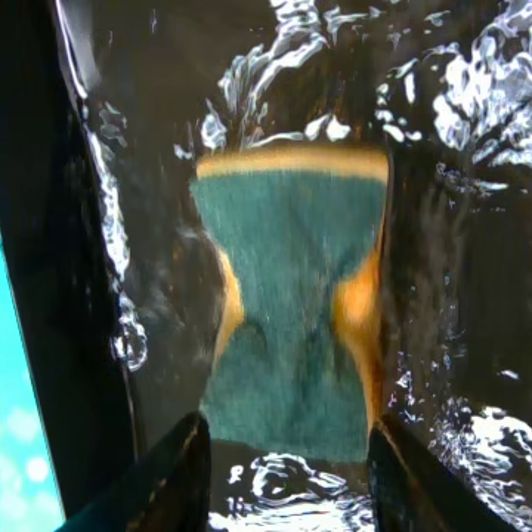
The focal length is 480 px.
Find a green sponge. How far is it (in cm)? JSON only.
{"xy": [288, 200], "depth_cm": 12.3}
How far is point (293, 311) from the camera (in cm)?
12.8
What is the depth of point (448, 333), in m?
0.153
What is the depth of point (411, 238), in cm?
14.9
